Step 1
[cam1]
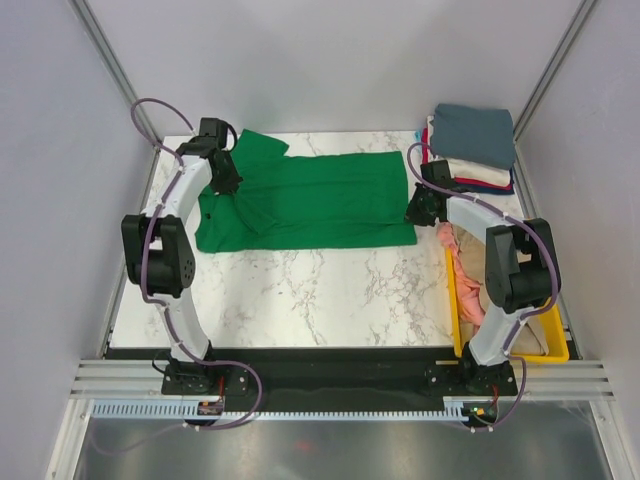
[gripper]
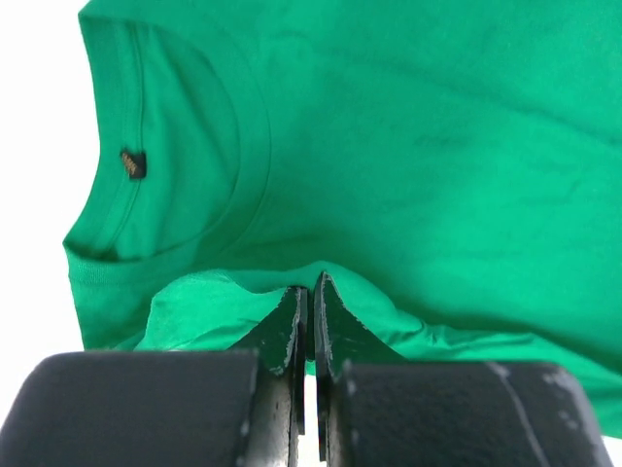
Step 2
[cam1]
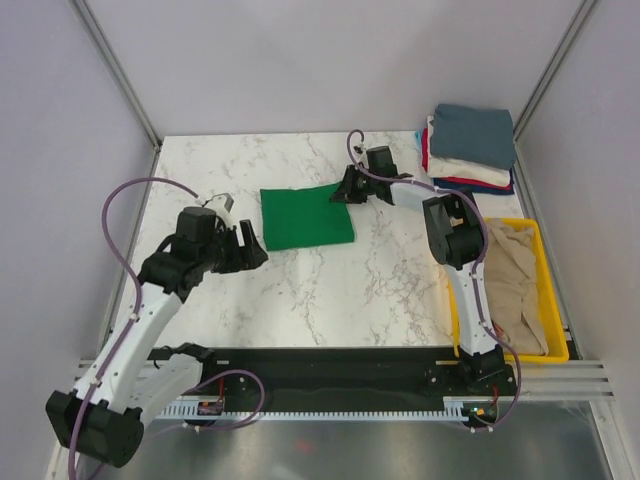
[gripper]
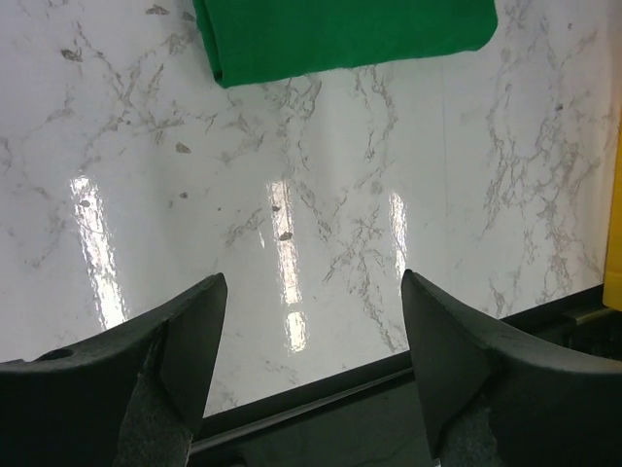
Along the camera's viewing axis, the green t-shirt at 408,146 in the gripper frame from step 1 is 24.0 cm out.
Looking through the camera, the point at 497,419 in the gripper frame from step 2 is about 7.1 cm away.
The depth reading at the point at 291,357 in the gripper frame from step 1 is 7.4 cm.
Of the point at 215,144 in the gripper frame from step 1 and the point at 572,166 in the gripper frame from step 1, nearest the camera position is the point at 215,144 in the gripper frame from step 1.
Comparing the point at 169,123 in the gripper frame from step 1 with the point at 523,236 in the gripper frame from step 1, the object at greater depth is the point at 523,236 in the gripper frame from step 1.
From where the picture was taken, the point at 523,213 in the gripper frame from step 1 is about 27.0 cm away.
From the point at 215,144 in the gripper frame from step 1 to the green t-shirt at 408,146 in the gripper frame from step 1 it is 11.8 cm.
